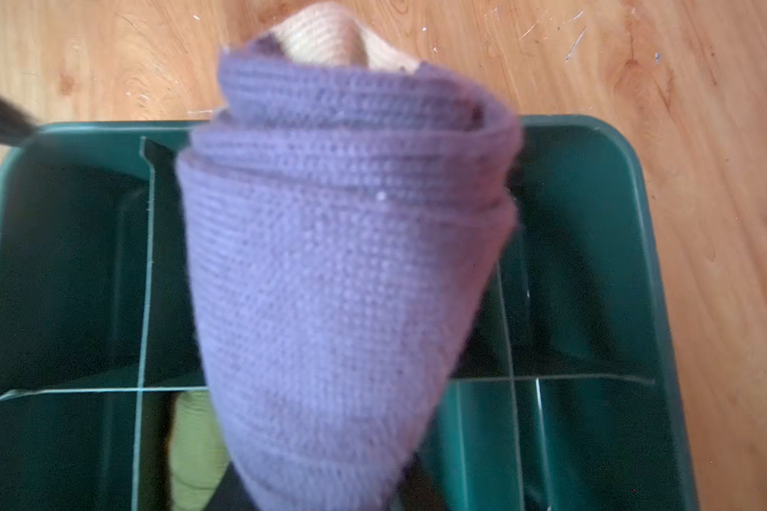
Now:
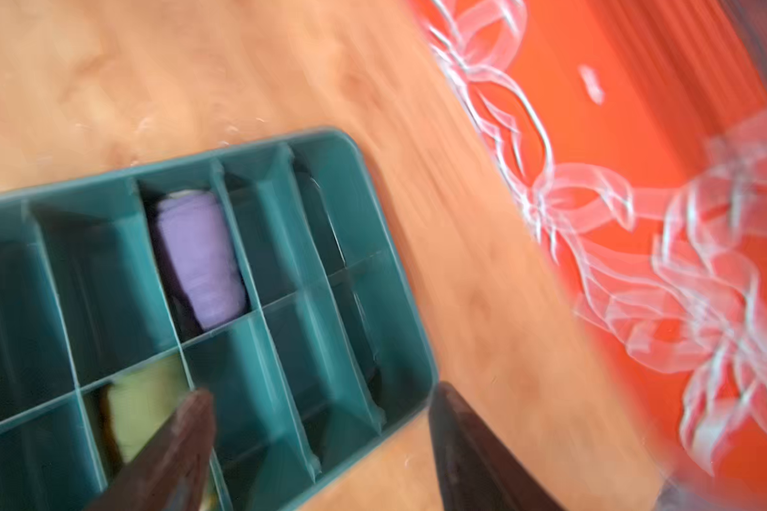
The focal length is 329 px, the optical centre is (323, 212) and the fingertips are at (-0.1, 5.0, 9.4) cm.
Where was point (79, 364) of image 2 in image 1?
[154, 357]
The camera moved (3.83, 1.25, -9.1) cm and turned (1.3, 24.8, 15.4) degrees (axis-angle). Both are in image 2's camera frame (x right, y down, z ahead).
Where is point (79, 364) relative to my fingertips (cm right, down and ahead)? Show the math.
Same point in image 1: (154, 357)
Lens distortion: small
Without the rotation = (154, 357) rotated by (-1.3, -24.8, -15.4) degrees = (-22, 506)
Shift in y = 506 - 364 = 142 px
Pixels from centre = 506 - 212 = 294 px
Depth = (focal length * move down - pixels from centre * move ahead) / shift = (329 * 1.25 - 294 * (-9.1)) / 142 = (411.25 - (-2675.4)) / 142 = 3086.65 / 142 = 21.7 cm
Right of the camera: about -16.1 cm
Down from the camera: about 9.5 cm
From the fingertips = (right, down, depth) - fingertips = (-16.1, 9.5, 21.7) - (-0.1, 5.0, 9.4) = (-16.0, 4.5, 12.3) cm
If I closed now, would that point be between the fingertips? no
